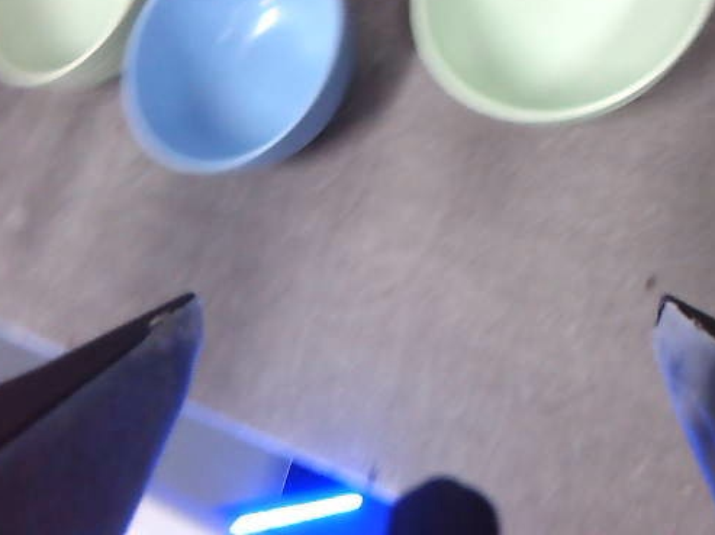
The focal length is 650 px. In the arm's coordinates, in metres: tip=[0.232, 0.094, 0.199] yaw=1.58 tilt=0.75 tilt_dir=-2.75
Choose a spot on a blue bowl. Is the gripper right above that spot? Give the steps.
Blue bowl: pixel (238, 60)
Where the gripper would land: (562, 362)
Offset right in the picture ≈ -0.189 m
Offset up in the picture ≈ 0.182 m
Picture right, in the arm's axes = (cos(yaw), sin(yaw)) = (cos(1.58), sin(1.58)) = (-0.009, 1.000)
Picture up, in the arm's axes = (-sin(yaw), cos(yaw)) = (-1.000, -0.009)
Move = offset right × picture right + offset up × picture up = -0.189 × (-0.009, 1.000) + 0.182 × (-1.000, -0.009) = (-0.180, -0.191) m
New position = tip + move = (0.232, 0.094) + (-0.180, -0.191) = (0.052, -0.097) m
Distance to move = √((-0.180)² + (-0.191)²) = 0.262 m
Lined up (within 0.02 m)? 0.262 ≥ 0.02, so no
